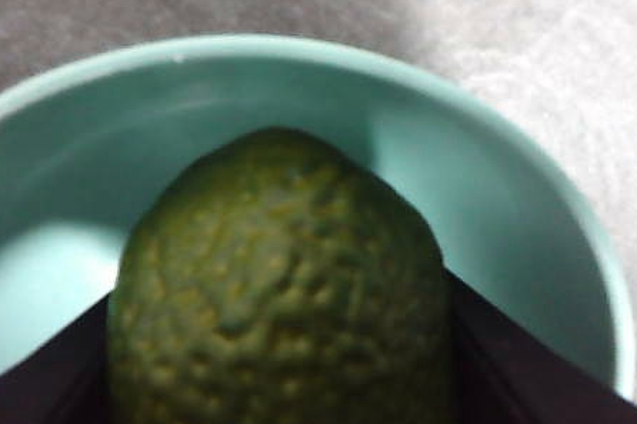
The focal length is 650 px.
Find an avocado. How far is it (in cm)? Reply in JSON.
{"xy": [277, 303], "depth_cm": 7.1}
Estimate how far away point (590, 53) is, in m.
0.146
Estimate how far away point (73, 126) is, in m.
0.093
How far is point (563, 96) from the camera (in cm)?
14.9
